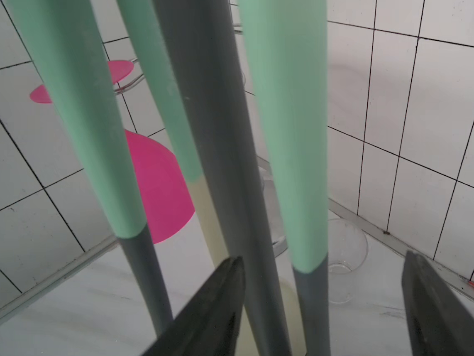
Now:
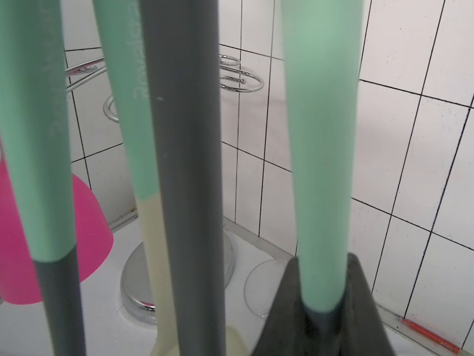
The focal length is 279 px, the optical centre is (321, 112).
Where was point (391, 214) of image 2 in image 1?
[457, 180]
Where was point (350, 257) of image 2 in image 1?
moved
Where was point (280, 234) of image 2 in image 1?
[345, 194]
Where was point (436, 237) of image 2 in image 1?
out of view
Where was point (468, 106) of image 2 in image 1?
out of view
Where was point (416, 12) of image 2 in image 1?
out of view
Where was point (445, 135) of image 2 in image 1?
out of view
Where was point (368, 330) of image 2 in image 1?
on the gripper
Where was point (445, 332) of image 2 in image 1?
out of view
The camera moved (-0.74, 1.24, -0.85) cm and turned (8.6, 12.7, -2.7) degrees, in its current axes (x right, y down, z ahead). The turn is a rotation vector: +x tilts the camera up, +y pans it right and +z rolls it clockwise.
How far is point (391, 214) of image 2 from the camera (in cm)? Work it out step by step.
Same point in image 1: (457, 180)
Lens distortion: small, but non-square pixels can throw off triangulation
Depth by eye ≈ 38.0 cm
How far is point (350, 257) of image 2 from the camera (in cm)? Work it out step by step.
Same point in image 1: it moved, so can't triangulate
Depth by eye ≈ 9.0 cm
